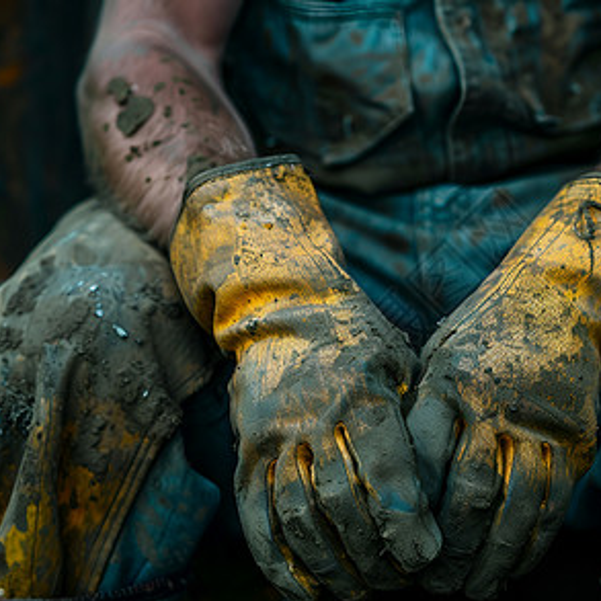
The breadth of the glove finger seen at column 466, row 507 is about 2.9 cm.
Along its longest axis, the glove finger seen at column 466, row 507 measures 9.5 cm.
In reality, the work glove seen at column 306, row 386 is 10.6 cm wide.
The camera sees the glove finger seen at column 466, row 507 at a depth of 86.2 cm.
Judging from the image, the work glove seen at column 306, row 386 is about 25.4 cm long.
